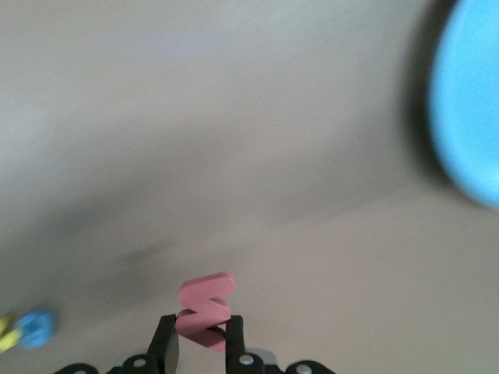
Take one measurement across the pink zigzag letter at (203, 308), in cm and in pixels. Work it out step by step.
Actual size ≈ 2.0 cm
Edge pixels: (187, 307), (230, 312)
Size in pixels = √((230 - 187)² + (312 - 307)²) = 43 px
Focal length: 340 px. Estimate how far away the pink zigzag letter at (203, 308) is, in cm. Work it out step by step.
Distance = focal length · actual size / size in pixels = 340 · 2.0 / 43 = 15.8 cm
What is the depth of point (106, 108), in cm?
22.4
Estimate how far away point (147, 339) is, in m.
0.298
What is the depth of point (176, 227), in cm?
25.9
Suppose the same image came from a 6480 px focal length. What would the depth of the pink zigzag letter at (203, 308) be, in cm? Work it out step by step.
Distance = focal length · actual size / size in pixels = 6480 · 2.0 / 43 = 301.4 cm
